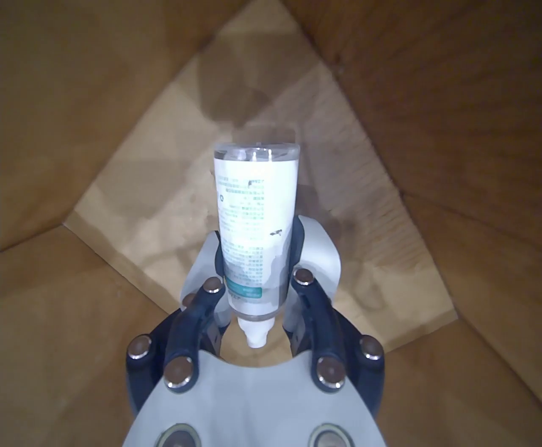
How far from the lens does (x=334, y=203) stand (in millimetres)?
147

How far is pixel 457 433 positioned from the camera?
12.8 centimetres

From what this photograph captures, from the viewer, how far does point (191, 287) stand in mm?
92

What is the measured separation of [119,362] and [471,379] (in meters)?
0.269

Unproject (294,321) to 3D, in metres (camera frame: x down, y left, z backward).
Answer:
(0.040, -0.012, -0.088)

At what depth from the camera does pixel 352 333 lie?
75mm

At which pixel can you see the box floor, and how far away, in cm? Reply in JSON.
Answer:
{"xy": [170, 189], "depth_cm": 14.6}

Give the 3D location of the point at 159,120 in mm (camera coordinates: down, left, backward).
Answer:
(-69, 69, -127)

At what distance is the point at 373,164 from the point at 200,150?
0.117 meters

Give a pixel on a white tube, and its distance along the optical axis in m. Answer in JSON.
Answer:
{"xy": [254, 220], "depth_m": 0.089}

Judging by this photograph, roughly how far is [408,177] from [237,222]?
100 millimetres

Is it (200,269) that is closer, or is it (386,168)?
(200,269)

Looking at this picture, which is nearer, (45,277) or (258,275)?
(258,275)

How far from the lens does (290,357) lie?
8.30 inches

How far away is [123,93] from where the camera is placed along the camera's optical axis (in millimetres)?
91

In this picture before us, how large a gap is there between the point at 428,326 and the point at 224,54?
0.910 ft

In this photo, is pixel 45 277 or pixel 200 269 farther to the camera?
pixel 45 277

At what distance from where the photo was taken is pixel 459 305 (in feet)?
0.538

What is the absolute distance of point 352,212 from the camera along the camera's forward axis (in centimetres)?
14.9
